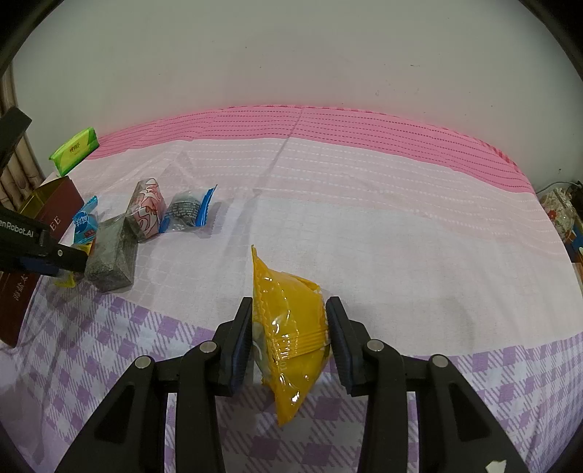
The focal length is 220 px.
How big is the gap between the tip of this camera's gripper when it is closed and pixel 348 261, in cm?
5.0

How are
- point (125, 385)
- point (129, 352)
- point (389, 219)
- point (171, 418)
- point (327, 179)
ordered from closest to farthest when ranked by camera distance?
point (125, 385), point (171, 418), point (129, 352), point (389, 219), point (327, 179)

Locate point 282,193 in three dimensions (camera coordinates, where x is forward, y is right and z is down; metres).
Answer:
(0.193, -0.007, -0.048)

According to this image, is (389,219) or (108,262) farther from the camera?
(389,219)

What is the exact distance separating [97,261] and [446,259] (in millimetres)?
260

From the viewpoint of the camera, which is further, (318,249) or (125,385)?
(318,249)

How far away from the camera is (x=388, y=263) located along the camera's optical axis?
0.143 m

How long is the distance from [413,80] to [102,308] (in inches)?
20.32

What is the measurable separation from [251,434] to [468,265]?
0.188 m

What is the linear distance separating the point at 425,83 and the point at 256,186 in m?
0.367

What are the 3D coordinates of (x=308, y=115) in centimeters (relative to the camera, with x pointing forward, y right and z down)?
(32.2, 3.1, -21.7)

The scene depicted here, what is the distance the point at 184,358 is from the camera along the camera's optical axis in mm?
69

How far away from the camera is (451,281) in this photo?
0.130m

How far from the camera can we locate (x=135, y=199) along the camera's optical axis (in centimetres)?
15.0

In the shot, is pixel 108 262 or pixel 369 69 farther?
pixel 369 69

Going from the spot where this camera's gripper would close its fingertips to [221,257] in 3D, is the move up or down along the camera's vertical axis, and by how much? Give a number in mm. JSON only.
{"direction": "up", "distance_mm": 31}

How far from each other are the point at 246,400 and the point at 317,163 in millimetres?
218

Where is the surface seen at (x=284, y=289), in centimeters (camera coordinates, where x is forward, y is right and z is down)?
(9.8, -0.2, 1.8)

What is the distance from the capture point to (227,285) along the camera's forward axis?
0.137 metres

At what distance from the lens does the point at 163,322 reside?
120mm

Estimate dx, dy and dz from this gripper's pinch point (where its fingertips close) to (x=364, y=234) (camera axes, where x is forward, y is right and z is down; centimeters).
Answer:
(3.1, 5.4, -4.7)

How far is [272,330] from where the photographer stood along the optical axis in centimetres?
8.9

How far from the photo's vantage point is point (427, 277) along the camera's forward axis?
0.134m

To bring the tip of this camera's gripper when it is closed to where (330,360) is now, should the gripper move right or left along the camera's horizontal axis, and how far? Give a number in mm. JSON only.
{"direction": "right", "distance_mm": 20}

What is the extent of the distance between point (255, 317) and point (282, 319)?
0.58 inches

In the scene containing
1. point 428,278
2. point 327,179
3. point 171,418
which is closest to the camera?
point 171,418

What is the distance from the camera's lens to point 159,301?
5.08 inches
